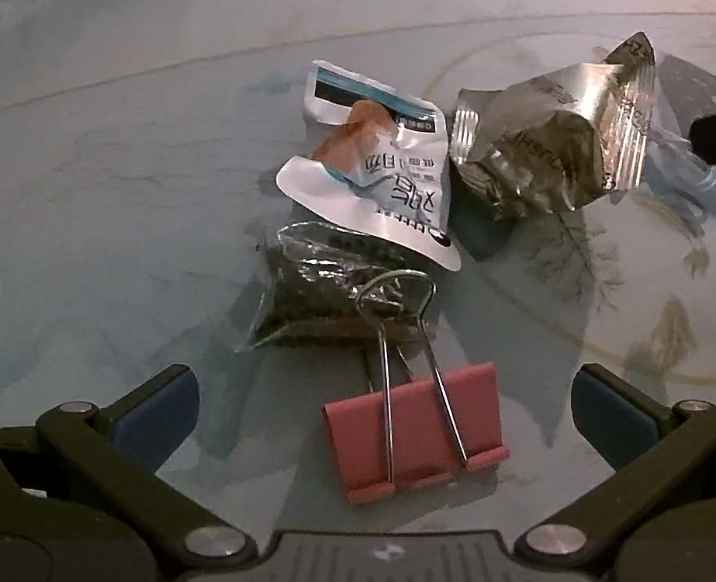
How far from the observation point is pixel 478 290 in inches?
7.84

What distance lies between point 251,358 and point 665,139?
8.60 inches

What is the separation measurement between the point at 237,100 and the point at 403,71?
85 millimetres

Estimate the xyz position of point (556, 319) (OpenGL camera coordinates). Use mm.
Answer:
(68, -11, -191)

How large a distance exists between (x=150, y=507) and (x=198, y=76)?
0.833 feet

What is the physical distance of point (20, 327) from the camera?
0.19 m

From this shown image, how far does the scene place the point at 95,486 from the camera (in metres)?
0.07

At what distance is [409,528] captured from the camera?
0.15 metres

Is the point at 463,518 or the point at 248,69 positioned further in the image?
the point at 248,69

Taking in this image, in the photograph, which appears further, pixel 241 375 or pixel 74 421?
pixel 241 375

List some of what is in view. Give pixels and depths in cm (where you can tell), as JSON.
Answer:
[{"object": "white snack packet", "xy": [374, 172]}, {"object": "crumpled silver packet", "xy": [560, 137]}, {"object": "pink binder clip", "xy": [414, 432], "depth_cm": 15.5}]

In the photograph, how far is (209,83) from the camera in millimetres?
272

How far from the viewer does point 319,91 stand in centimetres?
24.1

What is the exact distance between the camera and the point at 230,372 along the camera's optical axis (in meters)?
0.18

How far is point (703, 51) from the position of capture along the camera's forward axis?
307 millimetres

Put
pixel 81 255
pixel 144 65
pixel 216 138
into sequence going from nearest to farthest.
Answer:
pixel 81 255 → pixel 216 138 → pixel 144 65

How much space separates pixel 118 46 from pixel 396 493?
0.938ft

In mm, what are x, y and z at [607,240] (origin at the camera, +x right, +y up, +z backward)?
(98, 18, -212)
